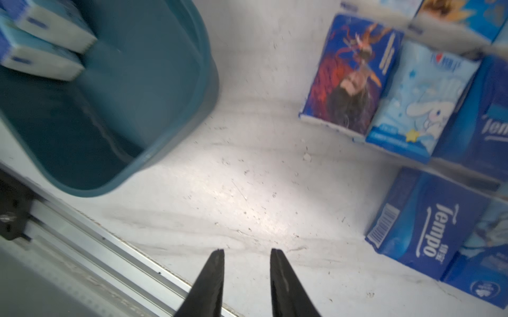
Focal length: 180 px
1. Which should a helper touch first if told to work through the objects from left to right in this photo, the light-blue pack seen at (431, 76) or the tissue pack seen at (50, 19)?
the tissue pack
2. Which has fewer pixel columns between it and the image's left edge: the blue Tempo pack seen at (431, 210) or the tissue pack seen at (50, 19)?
the tissue pack
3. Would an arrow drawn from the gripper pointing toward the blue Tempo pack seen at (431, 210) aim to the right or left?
right
